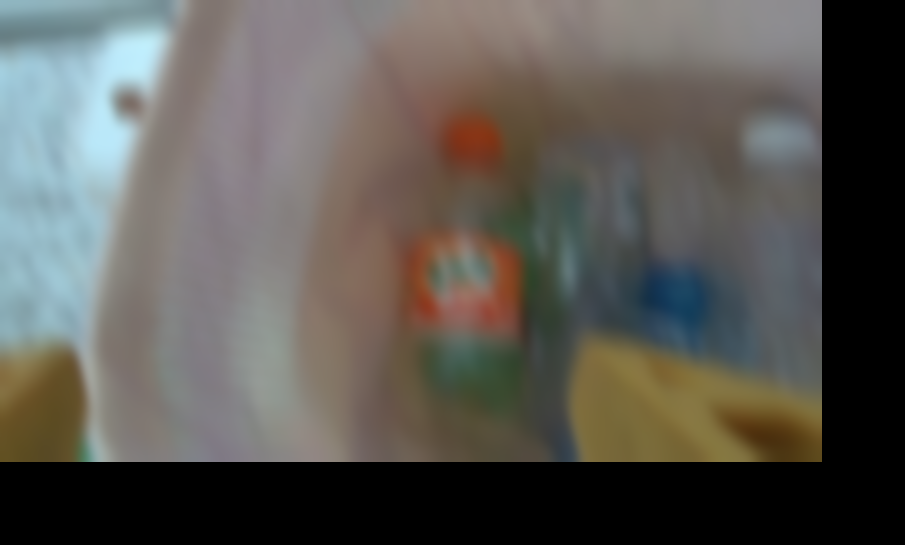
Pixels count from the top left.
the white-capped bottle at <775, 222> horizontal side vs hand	right
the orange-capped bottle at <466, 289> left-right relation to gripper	right
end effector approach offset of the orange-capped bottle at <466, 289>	0.173 metres
